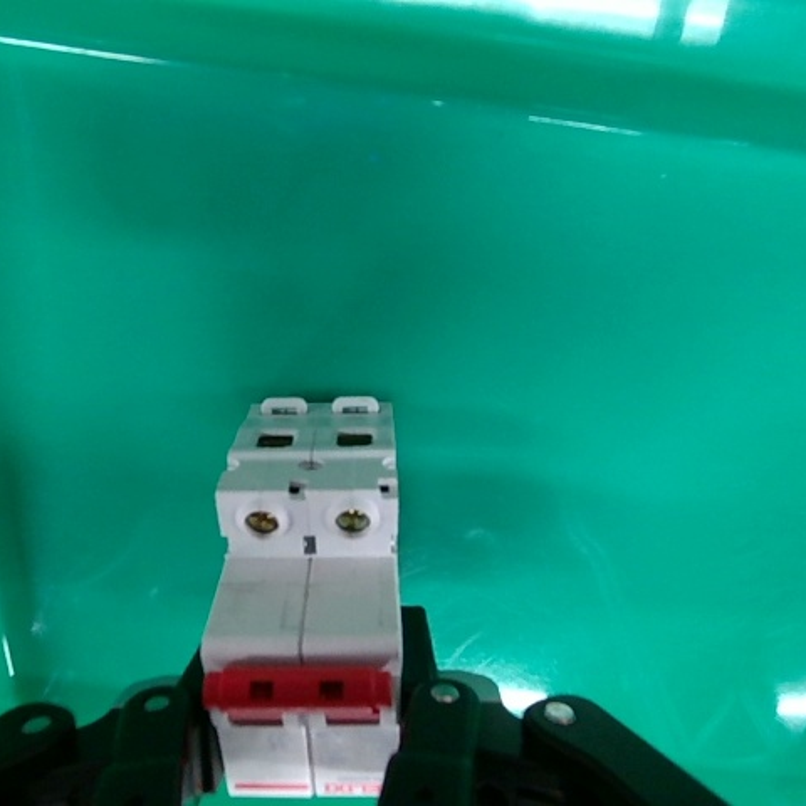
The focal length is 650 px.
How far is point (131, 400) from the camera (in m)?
0.168
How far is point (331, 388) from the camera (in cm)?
16.3
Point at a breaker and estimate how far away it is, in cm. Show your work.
Pixel: (303, 630)
Edges: (215, 596), (398, 596)
Size in the image = 398 - 215 = 183 px
Actual size ~ 3.5 cm
Distance from the camera = focal length * actual size / size in the image = 650 * 3.5 / 183 = 12.4 cm
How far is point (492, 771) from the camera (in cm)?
10.4
